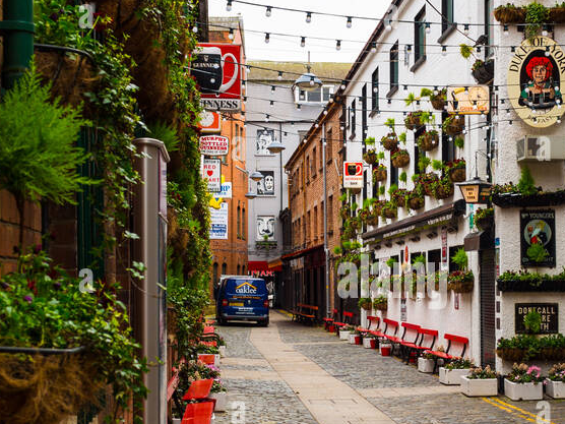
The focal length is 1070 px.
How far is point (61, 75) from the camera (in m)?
3.46
